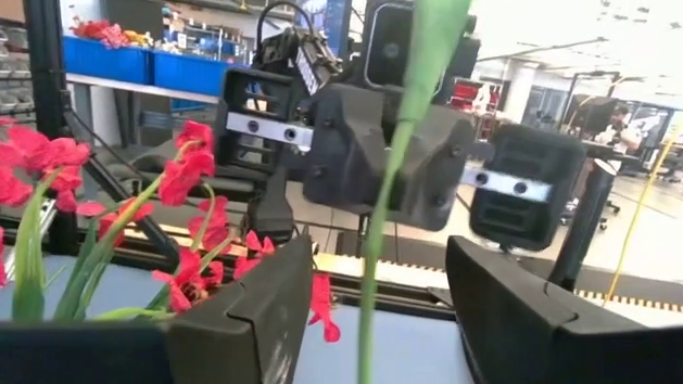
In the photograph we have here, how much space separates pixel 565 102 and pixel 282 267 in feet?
15.979

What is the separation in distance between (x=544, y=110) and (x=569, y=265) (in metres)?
2.498

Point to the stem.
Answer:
(370,264)

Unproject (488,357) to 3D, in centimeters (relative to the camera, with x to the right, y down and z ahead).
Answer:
(3.4, 3.9, 8.0)

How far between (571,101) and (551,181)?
475.8 centimetres

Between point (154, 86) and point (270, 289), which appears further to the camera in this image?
point (154, 86)

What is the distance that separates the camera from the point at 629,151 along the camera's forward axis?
3.920 meters

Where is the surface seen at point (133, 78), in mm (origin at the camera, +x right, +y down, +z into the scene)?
(-1225, -668, 2068)

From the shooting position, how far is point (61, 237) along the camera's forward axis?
634mm

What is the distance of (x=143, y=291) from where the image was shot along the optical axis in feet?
1.914

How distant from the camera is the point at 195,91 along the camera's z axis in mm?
2104

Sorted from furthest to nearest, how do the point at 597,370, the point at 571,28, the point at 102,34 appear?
the point at 571,28, the point at 102,34, the point at 597,370

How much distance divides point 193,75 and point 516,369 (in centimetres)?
231.0

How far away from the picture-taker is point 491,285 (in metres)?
0.078

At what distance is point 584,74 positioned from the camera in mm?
3895

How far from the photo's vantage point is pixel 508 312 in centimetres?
7.1

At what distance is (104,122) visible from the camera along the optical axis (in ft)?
8.877

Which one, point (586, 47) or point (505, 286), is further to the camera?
point (586, 47)
